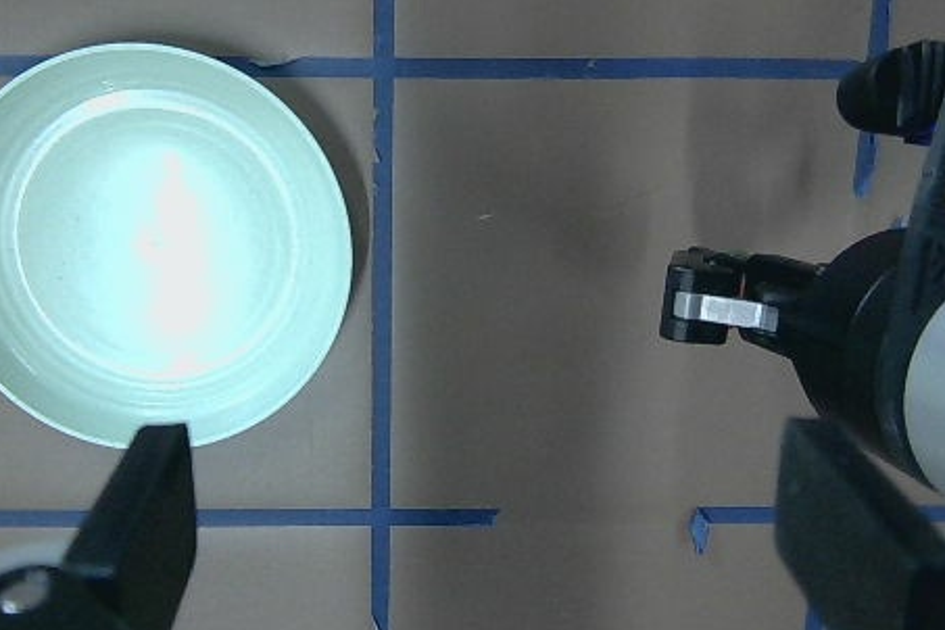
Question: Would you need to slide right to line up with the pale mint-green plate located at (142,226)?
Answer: no

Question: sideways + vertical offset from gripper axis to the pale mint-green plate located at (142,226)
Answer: To line the gripper up with the pale mint-green plate located at (142,226) in its own frame, it should move 14.9 cm left and 3.3 cm down.

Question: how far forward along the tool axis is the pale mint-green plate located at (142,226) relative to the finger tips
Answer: For the fingertips to be even with the pale mint-green plate located at (142,226), the arm must advance 30.9 cm.

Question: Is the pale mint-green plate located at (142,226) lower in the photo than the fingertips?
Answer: No.

